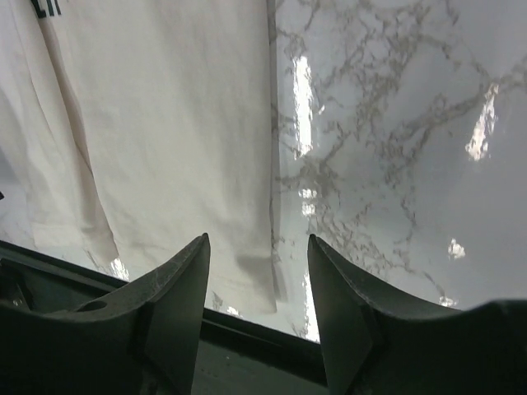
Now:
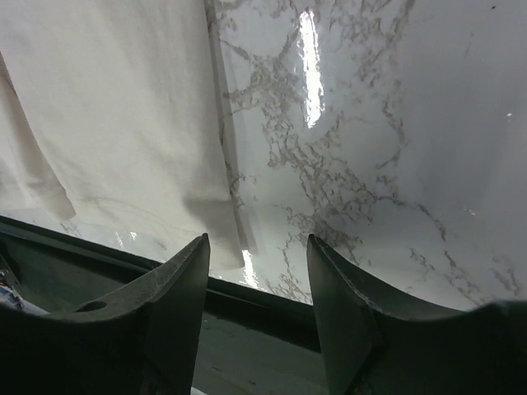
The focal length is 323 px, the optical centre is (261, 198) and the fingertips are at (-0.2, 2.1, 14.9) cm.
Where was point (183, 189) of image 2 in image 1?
[236, 249]
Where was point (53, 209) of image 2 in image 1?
[100, 251]
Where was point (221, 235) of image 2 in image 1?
[260, 285]
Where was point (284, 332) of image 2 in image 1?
[302, 370]
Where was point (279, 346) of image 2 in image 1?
[296, 382]
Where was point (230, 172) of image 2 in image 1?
[272, 235]
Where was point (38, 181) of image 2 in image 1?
[91, 227]
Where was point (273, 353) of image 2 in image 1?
[290, 389]
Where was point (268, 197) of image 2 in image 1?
[302, 257]
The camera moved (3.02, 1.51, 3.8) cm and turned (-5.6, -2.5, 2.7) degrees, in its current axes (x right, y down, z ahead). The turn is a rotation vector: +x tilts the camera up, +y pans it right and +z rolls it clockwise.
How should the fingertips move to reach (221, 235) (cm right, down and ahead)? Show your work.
Same point in image 1: (260, 285)
Lens distortion: small
Corrected for the turn = (260, 285) rotated by (5.6, 2.5, -2.7) degrees = (277, 252)
Disparity in x = 277 − 221 = 56 px
Pixels from centre = 277 − 261 = 16 px
Depth = (focal length × move right − pixels from centre × move ahead) / disparity = (323 × 3.02 − 16 × 3.8) / 56 = (975.46 − 60.8) / 56 = 914.66 / 56 = 16.3 cm
Right of the camera = (x − centre x) × depth / focal length = (221 − 261) × 16.3 / 323 = -2.0 cm
Down from the camera = (y − centre y) × depth / focal length = (235 − 198) × 16.3 / 323 = 1.9 cm
Offset = (right, down, depth) − fingertips = (-2.0, 1.9, 16.3) − (-0.2, 2.1, 14.9) = (-1.8, -0.2, 1.4) cm
Between the fingers? maybe
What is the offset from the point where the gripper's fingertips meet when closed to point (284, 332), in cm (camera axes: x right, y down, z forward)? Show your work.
Same point in image 1: (302, 370)
Lens distortion: small
Corrected for the turn = (302, 370) rotated by (5.6, 2.5, -2.7) degrees = (321, 330)
Disparity in x = 321 − 284 = 37 px
Pixels from centre = 321 − 261 = 60 px
Depth = (focal length × move right − pixels from centre × move ahead) / disparity = (323 × 3.02 − 60 × 3.8) / 37 = (975.46 − 228) / 37 = 747.46 / 37 = 20.2 cm
Right of the camera = (x − centre x) × depth / focal length = (284 − 261) × 20.2 / 323 = 1.4 cm
Down from the camera = (y − centre y) × depth / focal length = (332 − 198) × 20.2 / 323 = 8.4 cm
Offset = (right, down, depth) − fingertips = (1.4, 8.4, 20.2) − (-0.2, 2.1, 14.9) = (1.6, 6.3, 5.3) cm
Between the fingers? no
